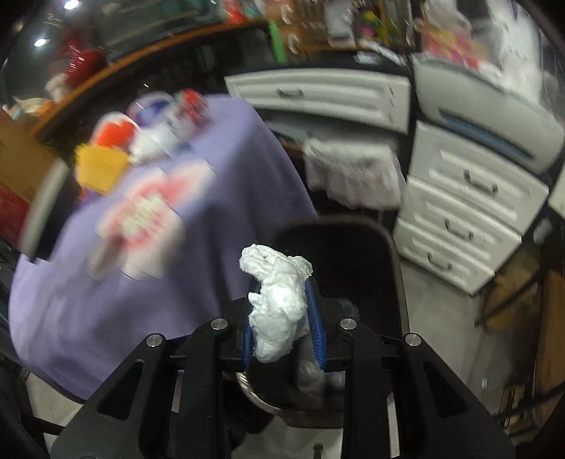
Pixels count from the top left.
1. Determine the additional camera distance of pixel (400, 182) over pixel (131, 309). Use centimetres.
43
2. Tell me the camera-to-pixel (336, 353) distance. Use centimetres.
7
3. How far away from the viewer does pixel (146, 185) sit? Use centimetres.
22
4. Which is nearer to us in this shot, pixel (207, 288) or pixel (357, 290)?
pixel (207, 288)
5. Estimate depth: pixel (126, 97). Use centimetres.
149
